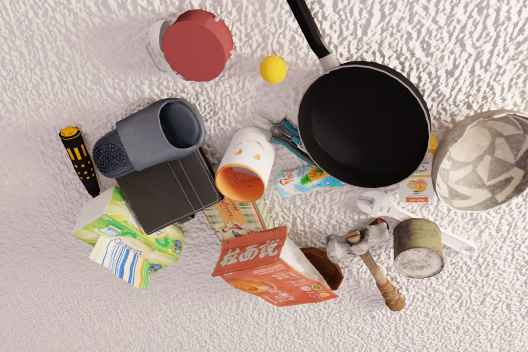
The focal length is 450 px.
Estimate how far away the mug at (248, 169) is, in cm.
74.7
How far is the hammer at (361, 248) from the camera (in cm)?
92.5
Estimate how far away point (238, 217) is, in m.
0.845
